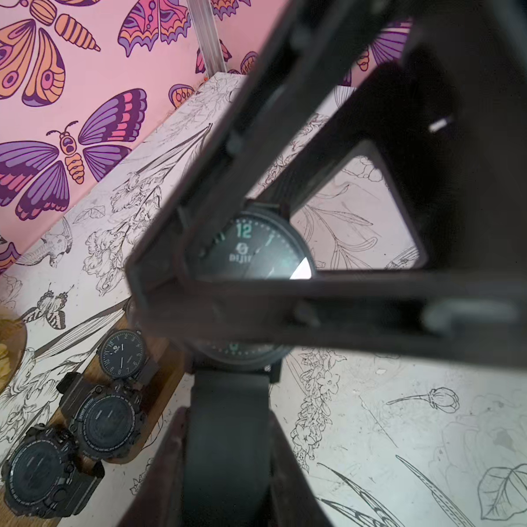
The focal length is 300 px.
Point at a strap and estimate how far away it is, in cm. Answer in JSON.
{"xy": [227, 453], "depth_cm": 7.0}
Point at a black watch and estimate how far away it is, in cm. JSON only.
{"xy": [48, 489], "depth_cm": 21.2}
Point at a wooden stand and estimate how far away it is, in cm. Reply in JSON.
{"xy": [159, 390], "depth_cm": 30.3}
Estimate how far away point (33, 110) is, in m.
0.499
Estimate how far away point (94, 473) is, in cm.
23.3
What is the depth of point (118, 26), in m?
0.552
